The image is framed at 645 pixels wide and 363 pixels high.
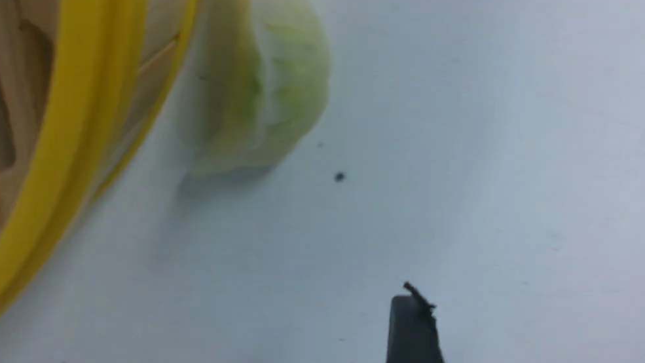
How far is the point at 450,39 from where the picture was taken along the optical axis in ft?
0.49

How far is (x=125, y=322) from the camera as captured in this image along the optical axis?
18.2 cm

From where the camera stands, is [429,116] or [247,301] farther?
[247,301]

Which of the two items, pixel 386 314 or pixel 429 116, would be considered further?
pixel 386 314

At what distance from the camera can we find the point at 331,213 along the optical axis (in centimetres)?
16.8

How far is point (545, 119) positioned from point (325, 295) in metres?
0.08

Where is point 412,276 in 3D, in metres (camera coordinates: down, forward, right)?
(0.028, 0.175, 0.027)

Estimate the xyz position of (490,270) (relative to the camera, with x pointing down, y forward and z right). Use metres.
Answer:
(0.026, 0.174, 0.049)

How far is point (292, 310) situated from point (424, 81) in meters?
0.08

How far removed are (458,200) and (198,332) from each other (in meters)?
0.09

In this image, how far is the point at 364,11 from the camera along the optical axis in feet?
0.48

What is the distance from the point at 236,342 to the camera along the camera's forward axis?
0.607ft

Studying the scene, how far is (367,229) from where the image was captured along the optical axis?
0.17m

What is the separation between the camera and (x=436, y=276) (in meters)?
0.17

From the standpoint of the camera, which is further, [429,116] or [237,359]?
[237,359]

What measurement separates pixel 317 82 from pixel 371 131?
20mm

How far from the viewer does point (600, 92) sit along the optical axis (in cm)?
15.4

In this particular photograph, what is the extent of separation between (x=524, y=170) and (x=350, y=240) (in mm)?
52

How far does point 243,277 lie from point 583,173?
10.0 cm

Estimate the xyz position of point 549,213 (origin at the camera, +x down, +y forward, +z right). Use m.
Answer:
(0.009, 0.167, 0.064)

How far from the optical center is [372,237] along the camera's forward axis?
0.558 ft
